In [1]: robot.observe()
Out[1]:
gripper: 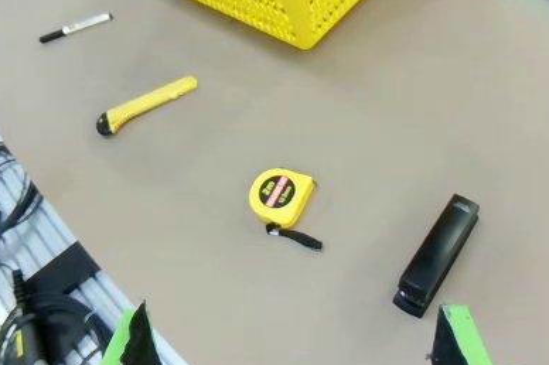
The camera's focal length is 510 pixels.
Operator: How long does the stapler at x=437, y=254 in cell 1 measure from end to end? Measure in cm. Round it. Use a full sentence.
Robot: The actual length of the stapler at x=437, y=254 in cell 1 is close to 12 cm.
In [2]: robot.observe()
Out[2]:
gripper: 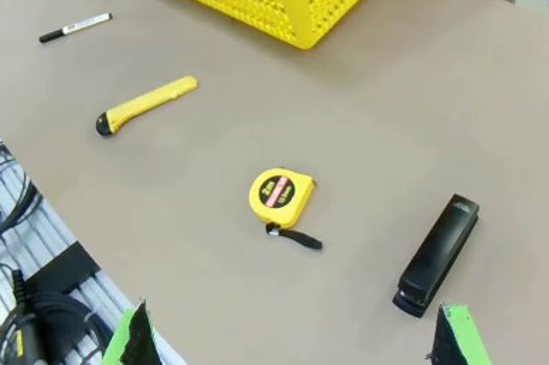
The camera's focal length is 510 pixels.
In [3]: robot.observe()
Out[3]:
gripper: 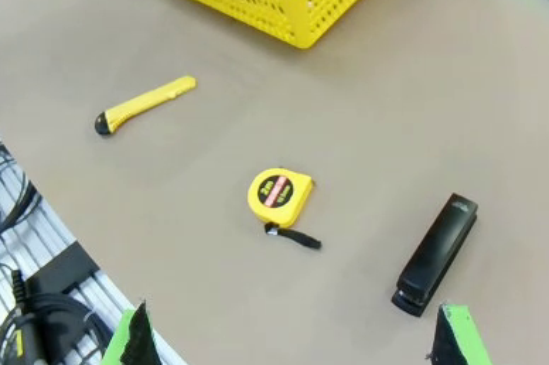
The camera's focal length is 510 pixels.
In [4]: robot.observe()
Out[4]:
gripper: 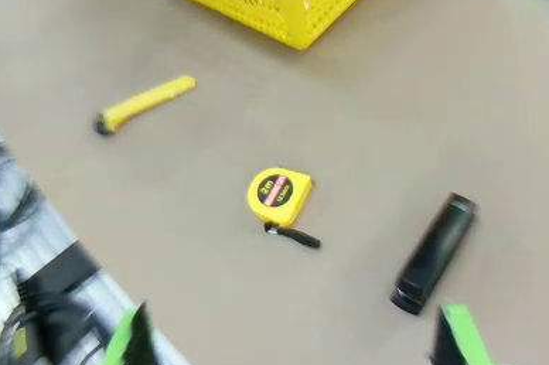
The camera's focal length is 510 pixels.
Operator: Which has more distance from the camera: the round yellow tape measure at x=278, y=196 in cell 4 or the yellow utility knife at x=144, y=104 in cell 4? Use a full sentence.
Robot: Of the yellow utility knife at x=144, y=104 in cell 4 and the round yellow tape measure at x=278, y=196 in cell 4, the one farther from the camera is the yellow utility knife.
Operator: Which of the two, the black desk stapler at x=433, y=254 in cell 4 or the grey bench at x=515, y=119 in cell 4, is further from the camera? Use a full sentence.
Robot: Between the black desk stapler at x=433, y=254 in cell 4 and the grey bench at x=515, y=119 in cell 4, the more distant from the lens is the grey bench.
